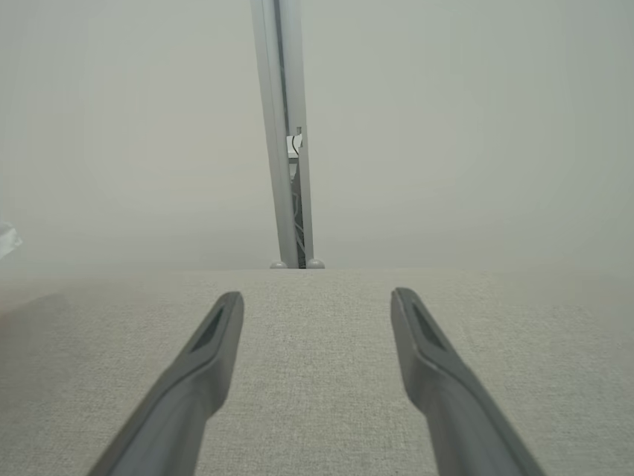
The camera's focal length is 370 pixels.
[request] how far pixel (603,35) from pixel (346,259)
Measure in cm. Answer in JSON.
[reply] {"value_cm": 53.1}
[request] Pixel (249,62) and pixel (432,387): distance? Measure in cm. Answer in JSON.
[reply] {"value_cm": 64.1}
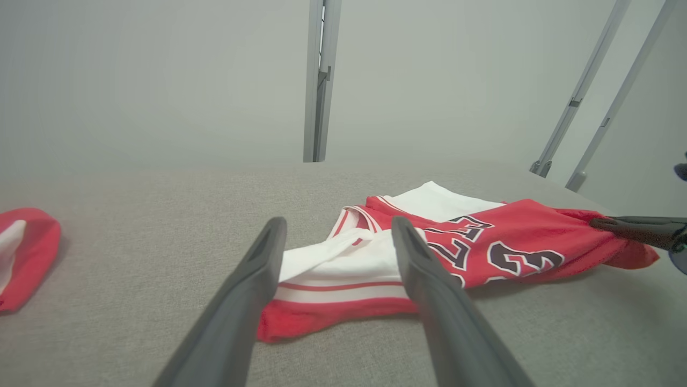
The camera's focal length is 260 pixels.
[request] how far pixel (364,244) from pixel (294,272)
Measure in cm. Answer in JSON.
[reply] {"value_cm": 6.3}
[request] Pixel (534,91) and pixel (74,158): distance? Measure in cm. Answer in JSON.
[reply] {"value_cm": 131.8}
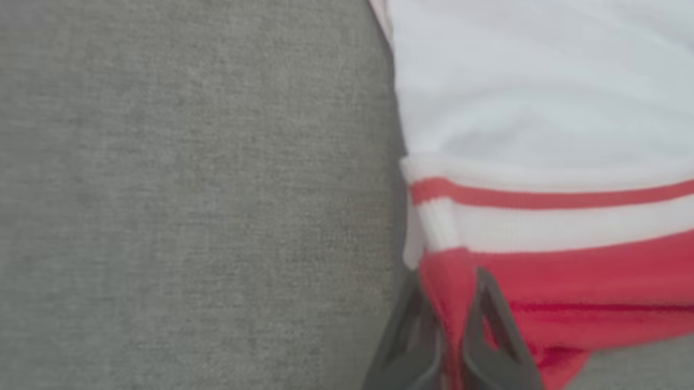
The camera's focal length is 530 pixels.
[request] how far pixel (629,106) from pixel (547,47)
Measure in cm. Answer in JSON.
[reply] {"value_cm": 3.0}
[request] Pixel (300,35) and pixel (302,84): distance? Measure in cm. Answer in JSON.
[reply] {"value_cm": 1.6}
